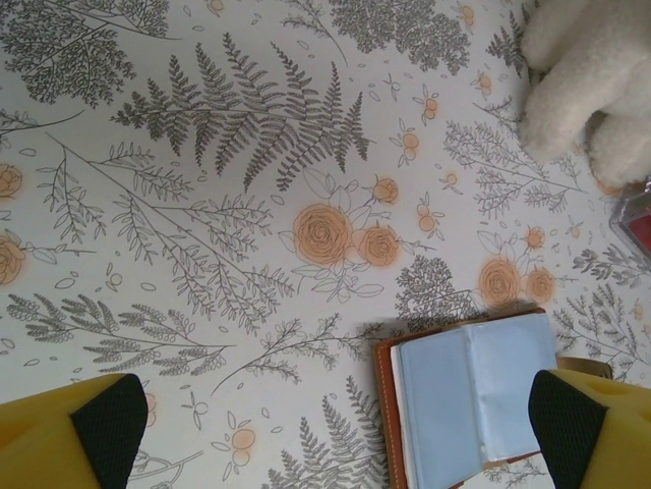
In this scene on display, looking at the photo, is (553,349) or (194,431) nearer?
(194,431)

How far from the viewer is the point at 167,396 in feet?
0.699

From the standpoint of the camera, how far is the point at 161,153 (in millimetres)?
227

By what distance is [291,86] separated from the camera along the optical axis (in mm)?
261

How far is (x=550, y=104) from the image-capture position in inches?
11.89

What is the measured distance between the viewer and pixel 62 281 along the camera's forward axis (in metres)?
0.202

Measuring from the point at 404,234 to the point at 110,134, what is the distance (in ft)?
0.630

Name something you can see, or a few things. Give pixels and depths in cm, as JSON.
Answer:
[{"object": "card holder", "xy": [469, 397], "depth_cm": 26.8}]

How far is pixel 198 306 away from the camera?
0.224m

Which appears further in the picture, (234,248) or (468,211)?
(468,211)

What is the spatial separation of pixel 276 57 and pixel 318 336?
183 millimetres

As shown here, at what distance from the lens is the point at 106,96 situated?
0.722ft

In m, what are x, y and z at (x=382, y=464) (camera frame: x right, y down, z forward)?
(0.035, 0.140, 0.252)

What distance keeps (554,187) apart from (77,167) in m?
0.351

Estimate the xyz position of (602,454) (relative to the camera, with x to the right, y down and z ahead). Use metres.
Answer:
(0.048, 0.037, 0.069)

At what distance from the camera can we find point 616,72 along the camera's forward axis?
0.268m

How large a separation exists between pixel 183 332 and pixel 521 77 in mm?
334

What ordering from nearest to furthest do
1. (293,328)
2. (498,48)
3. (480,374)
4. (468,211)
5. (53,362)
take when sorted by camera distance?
(53,362), (293,328), (480,374), (468,211), (498,48)
